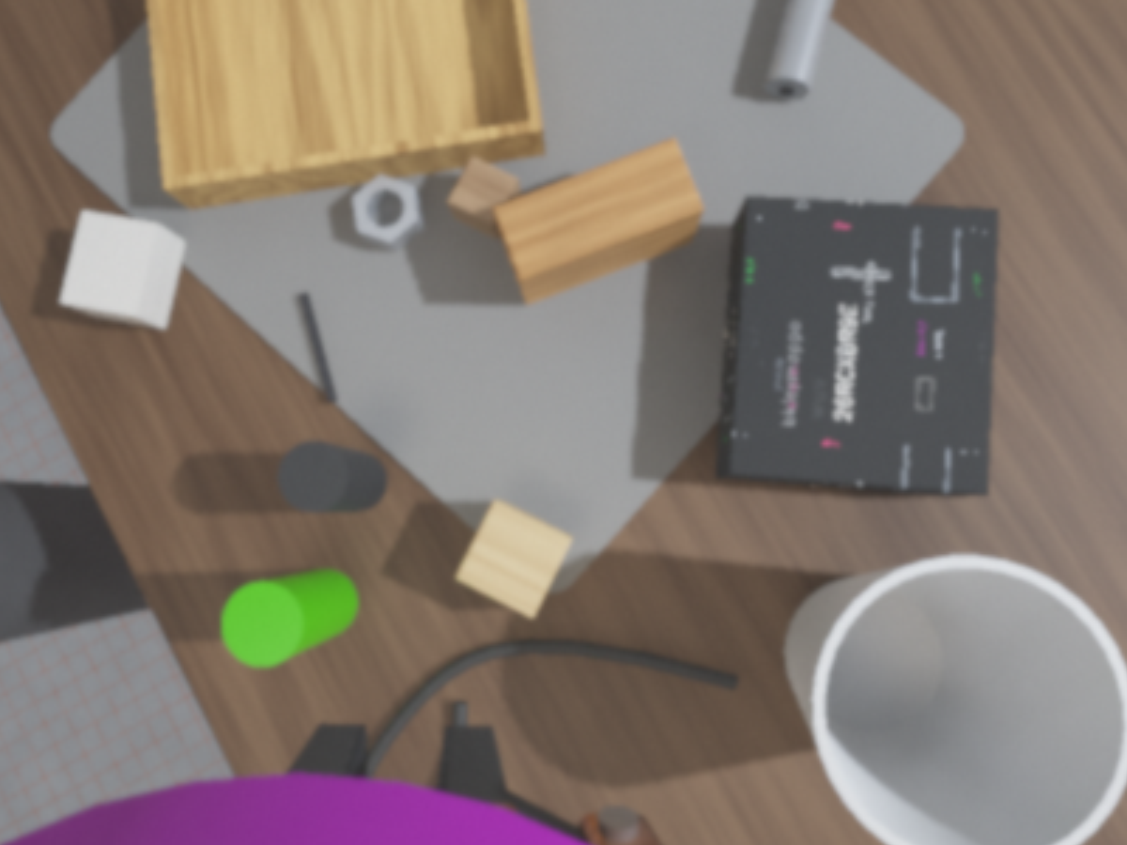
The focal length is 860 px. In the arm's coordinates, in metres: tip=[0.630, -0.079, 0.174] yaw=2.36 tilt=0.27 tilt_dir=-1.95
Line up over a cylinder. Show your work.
Cylinder: at (288, 615)
Going straight down, the gripper lands at: (519, 610)
Error right in the image: about -0.076 m
Error up in the image: about 0.000 m
Image right, in the arm's axes = (cos(yaw), sin(yaw)) = (cos(2.36), sin(2.36)) = (-0.710, 0.704)
Image up, in the arm's axes = (-sin(yaw), cos(yaw)) = (-0.704, -0.710)
Move = error right * image right + error up * image up = -0.076 * (-0.710, 0.704) + 0.000 * (-0.704, -0.710) = (0.054, -0.054) m
Goal = tip + move = (0.630, -0.079) + (0.054, -0.054) = (0.684, -0.133) m
Distance to move = sqrt(0.054^2 + (-0.054)^2) = 0.076 m
Lined up to begin with (within 0.02 m)? 0.076 >= 0.02, so no
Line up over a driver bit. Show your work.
Driver bit: at (319, 347)
Going straight down, the gripper lands at: (519, 610)
Error right in the image: about -0.090 m
Error up in the image: about 0.104 m
Image right, in the arm's axes = (cos(yaw), sin(yaw)) = (cos(2.36), sin(2.36)) = (-0.710, 0.704)
Image up, in the arm's axes = (-sin(yaw), cos(yaw)) = (-0.704, -0.710)
Move = error right * image right + error up * image up = -0.090 * (-0.710, 0.704) + 0.104 * (-0.704, -0.710) = (-0.009, -0.137) m
Goal = tip + move = (0.630, -0.079) + (-0.009, -0.137) = (0.621, -0.216) m
Distance to move = sqrt((-0.009)^2 + (-0.137)^2) = 0.137 m
Lined up to begin with (within 0.02 m)? 0.137 >= 0.02, so no
